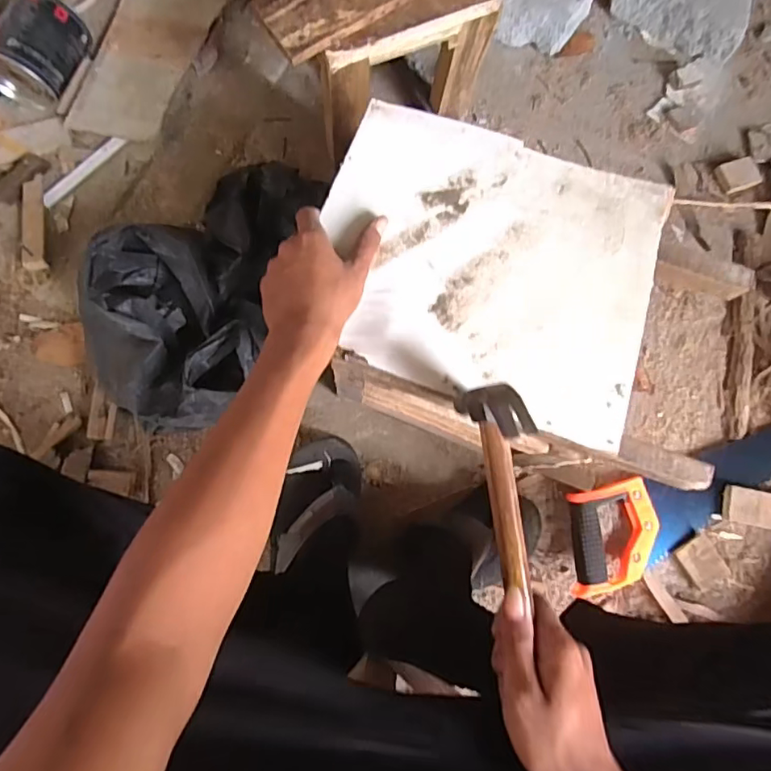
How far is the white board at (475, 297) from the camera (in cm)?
50.1
